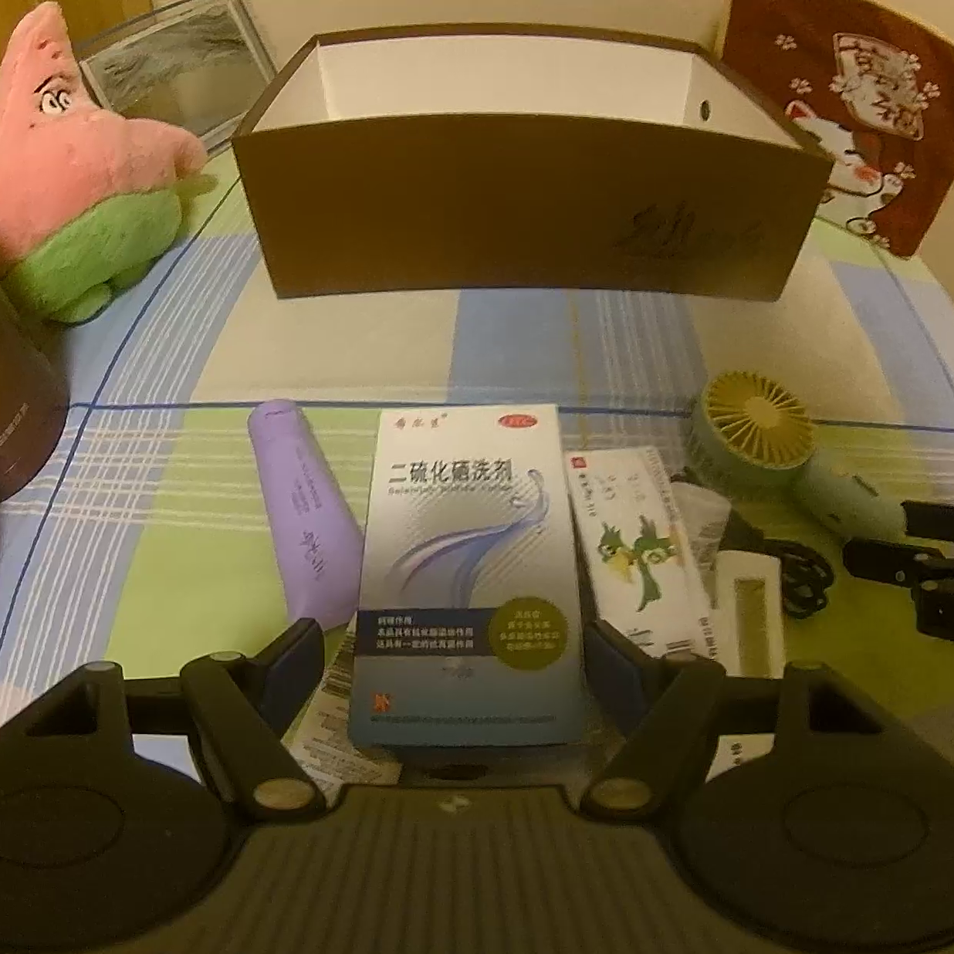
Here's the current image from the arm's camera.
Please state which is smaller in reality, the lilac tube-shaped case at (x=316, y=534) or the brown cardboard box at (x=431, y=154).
The lilac tube-shaped case
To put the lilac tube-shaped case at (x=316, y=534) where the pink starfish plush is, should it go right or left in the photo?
Left
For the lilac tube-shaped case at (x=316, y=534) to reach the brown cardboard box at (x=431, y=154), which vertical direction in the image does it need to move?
Up
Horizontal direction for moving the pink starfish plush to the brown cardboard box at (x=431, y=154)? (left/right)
Right
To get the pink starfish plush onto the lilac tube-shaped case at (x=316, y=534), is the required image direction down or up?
Down
